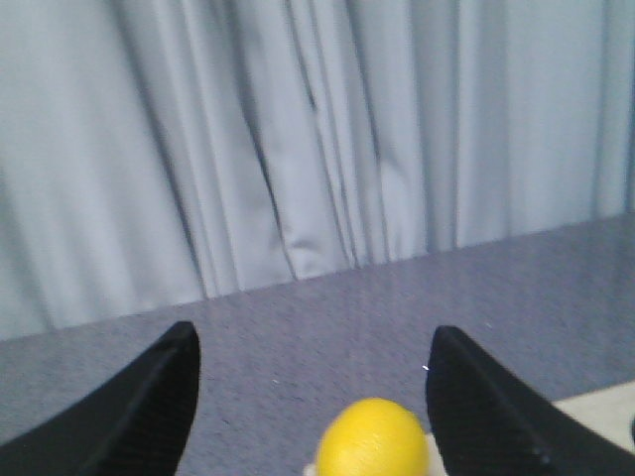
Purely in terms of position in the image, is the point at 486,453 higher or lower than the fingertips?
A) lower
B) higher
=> A) lower
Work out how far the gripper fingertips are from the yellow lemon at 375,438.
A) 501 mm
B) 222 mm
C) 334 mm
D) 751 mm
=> B) 222 mm
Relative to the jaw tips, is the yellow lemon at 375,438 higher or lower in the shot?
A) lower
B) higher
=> A) lower
